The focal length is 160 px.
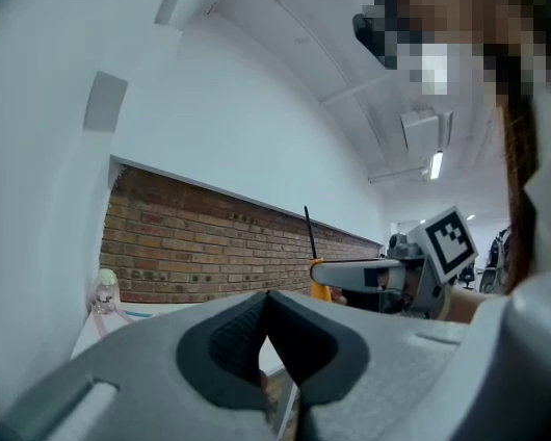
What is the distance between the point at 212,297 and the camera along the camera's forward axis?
2.906ft

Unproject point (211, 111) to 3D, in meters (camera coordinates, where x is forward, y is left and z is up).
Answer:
(0.777, 0.375, 0.648)

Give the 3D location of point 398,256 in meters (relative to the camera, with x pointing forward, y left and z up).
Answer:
(0.148, -0.136, -0.040)

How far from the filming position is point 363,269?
0.153 metres

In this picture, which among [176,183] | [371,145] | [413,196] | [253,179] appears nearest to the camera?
[176,183]

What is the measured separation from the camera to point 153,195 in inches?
27.08

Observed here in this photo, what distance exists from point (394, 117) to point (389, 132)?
41.6 cm

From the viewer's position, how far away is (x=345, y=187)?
2.182 meters

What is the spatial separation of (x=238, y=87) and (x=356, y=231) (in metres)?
2.467

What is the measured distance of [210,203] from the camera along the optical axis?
0.919 metres

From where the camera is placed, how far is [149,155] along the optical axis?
559mm

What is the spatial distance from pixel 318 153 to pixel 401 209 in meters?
4.534

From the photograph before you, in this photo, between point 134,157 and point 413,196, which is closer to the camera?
point 134,157

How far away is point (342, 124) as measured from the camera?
91.88 inches

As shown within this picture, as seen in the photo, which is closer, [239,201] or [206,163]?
[206,163]

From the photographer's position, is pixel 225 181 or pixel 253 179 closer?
pixel 225 181

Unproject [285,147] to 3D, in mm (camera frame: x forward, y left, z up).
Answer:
(1247, -87, 618)

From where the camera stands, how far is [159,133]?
0.583 m

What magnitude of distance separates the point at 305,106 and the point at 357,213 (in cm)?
183.7

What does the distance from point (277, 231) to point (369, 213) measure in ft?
9.231

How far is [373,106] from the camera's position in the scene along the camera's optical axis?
1971mm

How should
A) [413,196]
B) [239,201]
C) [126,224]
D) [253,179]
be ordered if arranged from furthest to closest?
[413,196], [239,201], [253,179], [126,224]

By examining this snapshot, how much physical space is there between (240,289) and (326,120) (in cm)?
238.6
